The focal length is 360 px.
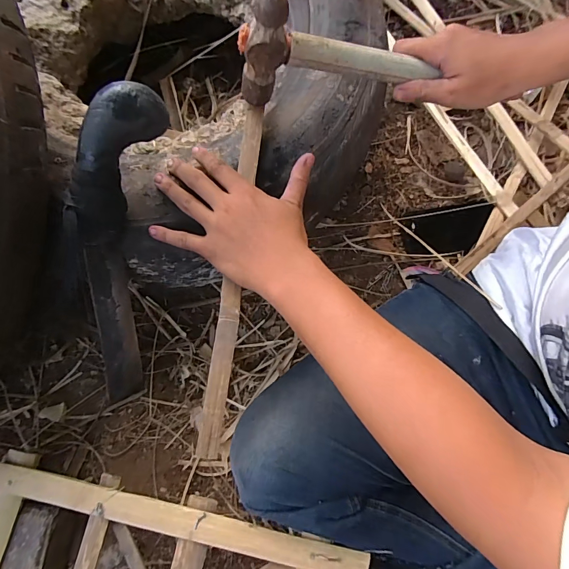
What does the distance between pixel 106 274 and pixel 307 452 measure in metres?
0.266

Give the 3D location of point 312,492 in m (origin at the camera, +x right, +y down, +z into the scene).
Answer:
(0.027, 0.198, 0.348)

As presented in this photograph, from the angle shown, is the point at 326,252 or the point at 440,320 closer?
the point at 440,320

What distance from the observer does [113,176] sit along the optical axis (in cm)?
30.7

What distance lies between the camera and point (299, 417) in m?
0.359

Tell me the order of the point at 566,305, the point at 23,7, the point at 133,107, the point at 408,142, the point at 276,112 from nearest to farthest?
the point at 133,107, the point at 566,305, the point at 276,112, the point at 23,7, the point at 408,142

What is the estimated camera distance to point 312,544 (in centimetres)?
38.4

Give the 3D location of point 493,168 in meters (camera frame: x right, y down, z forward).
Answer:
(0.348, -0.193, 0.608)

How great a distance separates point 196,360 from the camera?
52.4 cm

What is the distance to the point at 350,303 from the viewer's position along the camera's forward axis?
10.85 inches

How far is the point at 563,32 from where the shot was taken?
309 mm

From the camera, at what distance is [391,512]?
369mm

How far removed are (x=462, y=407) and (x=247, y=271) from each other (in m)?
0.186

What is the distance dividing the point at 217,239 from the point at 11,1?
0.260 metres

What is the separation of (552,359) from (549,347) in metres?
0.011

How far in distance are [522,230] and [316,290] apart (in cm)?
33.8

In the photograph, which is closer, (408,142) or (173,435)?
(173,435)

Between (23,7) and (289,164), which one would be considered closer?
(289,164)

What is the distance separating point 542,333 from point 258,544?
0.352m

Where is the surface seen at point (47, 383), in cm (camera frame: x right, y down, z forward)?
(-33.2, 13.9, 51.1)

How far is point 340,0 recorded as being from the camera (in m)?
0.426

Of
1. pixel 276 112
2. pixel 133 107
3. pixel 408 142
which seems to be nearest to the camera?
pixel 133 107

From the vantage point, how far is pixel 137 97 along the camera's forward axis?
0.280m
